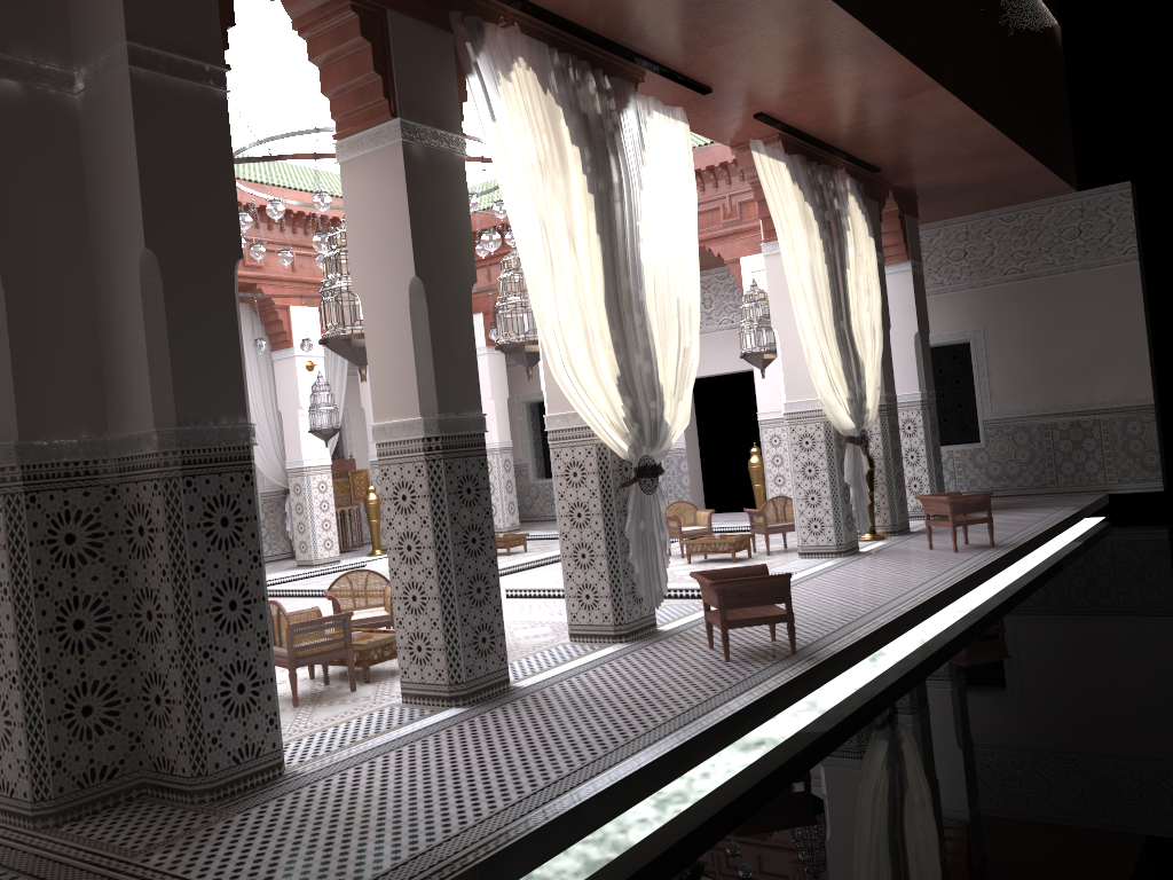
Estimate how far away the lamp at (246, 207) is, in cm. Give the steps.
Endpoints: (236, 155), (241, 230)
Actual span ≈ 34.2 cm
Span in the image = √((241 − 236)² + (230 − 155)²) = 75 px
Focal length ≈ 1020 px
Depth = focal length × actual span / span in the image = 1020 × 34.2 / 75 = 465.1 cm
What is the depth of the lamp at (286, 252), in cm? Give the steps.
Endpoints: (276, 203), (287, 267)
Actual span ≈ 34.6 cm
Span in the image = √((287 − 276)² + (267 − 203)²) = 65 px
Depth = focal length × actual span / span in the image = 1020 × 34.6 / 65 = 543.0 cm
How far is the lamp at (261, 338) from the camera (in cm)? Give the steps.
Endpoints: (254, 294), (266, 352)
Actual span ≈ 35.2 cm
Span in the image = √((266 − 254)² + (352 − 294)²) = 59 px
Depth = focal length × actual span / span in the image = 1020 × 35.2 / 59 = 608.5 cm
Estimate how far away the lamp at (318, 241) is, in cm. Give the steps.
Endpoints: (319, 213), (319, 268)
Actual span ≈ 30.6 cm
Span in the image = 268 − 213 = 55 px
Depth = focal length × actual span / span in the image = 1020 × 30.6 / 55 = 567.5 cm
